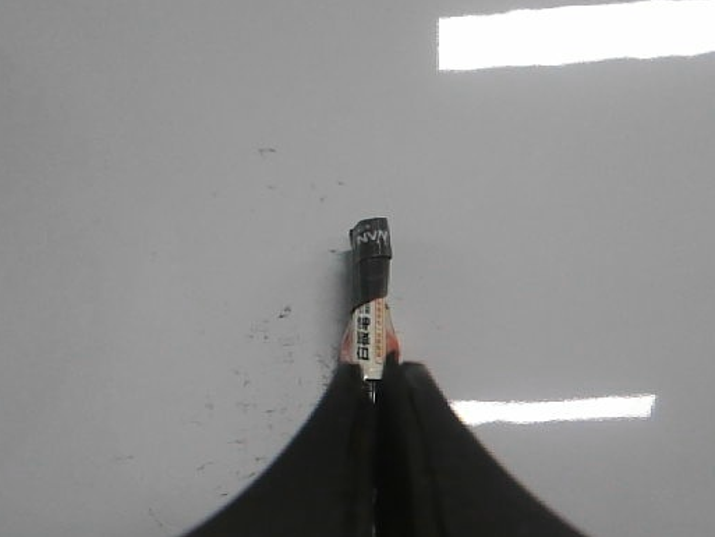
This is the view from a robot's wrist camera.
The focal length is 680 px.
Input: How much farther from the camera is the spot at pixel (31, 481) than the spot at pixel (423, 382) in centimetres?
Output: 23.2
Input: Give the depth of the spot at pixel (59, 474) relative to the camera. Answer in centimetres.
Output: 33.9
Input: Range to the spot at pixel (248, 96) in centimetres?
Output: 38.8
